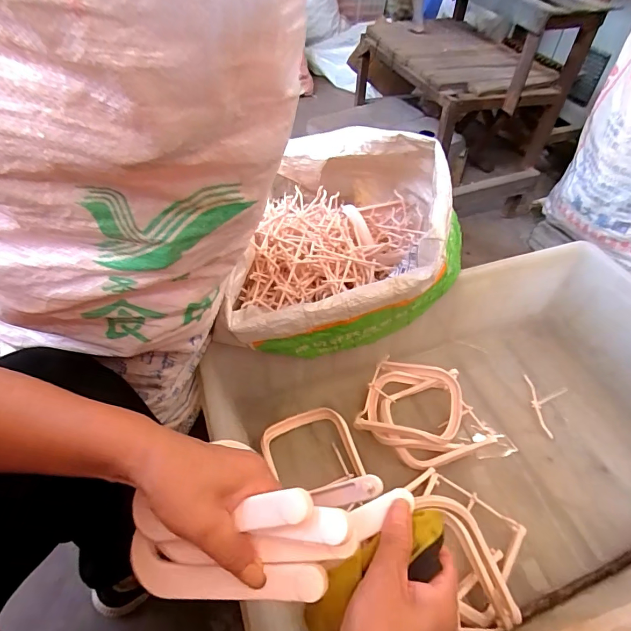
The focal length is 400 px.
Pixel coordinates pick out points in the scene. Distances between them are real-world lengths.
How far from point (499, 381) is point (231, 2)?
2.966ft

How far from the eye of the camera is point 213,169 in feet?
0.787

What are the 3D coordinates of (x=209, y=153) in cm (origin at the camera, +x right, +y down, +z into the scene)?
(-6.0, -9.1, 22.6)

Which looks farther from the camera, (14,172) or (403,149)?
(403,149)

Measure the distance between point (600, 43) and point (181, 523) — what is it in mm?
1438

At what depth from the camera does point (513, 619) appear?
0.572 metres

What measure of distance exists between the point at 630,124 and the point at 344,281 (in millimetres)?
622

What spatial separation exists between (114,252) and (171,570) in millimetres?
243

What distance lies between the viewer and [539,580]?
2.257 feet

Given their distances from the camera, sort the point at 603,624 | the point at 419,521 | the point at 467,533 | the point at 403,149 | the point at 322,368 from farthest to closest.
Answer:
the point at 322,368 > the point at 403,149 > the point at 467,533 > the point at 603,624 > the point at 419,521

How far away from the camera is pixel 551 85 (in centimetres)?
99.1

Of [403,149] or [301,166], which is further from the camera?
[301,166]

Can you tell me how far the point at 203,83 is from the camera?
0.188 meters

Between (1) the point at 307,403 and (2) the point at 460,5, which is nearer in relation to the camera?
(1) the point at 307,403

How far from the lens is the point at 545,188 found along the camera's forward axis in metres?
1.349

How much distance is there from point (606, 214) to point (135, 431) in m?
1.028

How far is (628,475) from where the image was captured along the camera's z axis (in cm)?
75.4

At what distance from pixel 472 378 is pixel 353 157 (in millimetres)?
571

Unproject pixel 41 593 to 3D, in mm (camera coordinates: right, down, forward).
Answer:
(-449, 454, 654)

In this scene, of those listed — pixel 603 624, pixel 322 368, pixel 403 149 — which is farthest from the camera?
pixel 322 368

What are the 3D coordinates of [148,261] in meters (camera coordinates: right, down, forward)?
(-0.118, -0.038, 0.282)

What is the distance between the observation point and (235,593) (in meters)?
0.286

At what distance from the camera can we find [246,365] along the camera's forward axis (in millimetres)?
794
